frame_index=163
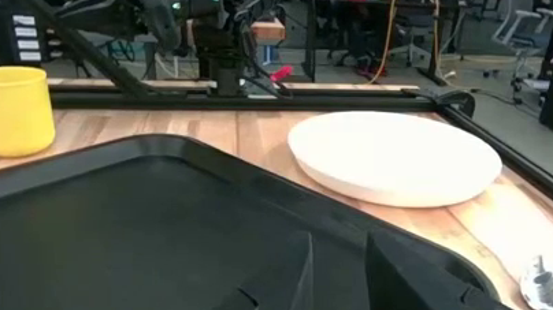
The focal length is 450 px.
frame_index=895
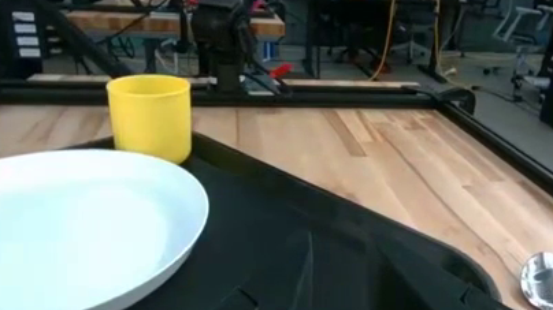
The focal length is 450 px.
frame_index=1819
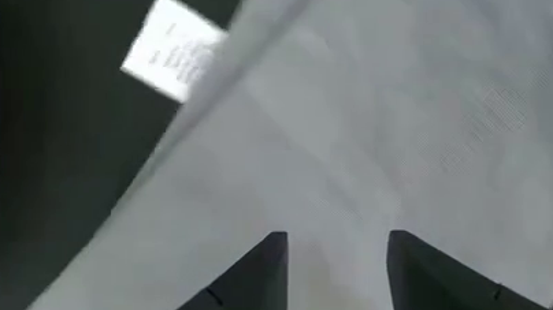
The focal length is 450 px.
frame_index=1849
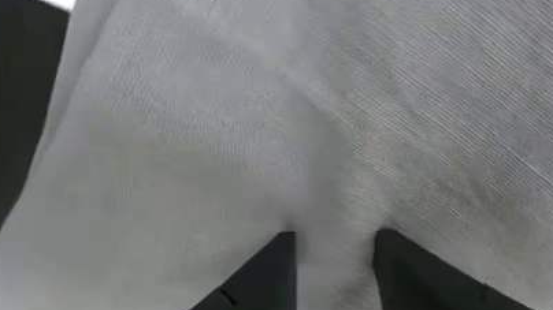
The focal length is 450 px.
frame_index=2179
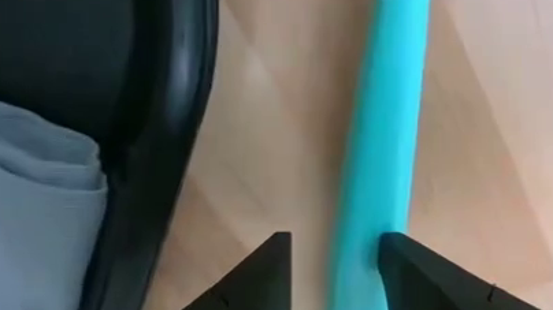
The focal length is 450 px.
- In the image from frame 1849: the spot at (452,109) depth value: 0.09 m.
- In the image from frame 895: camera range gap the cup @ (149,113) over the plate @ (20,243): 0.11 m.
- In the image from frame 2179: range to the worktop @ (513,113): 0.10 m.
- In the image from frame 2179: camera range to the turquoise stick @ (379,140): 0.10 m.
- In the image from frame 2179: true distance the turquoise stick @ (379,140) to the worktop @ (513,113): 0.03 m.
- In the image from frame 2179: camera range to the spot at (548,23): 0.09 m.
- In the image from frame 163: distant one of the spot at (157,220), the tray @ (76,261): The spot at (157,220).
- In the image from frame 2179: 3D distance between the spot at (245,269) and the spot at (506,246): 0.07 m.
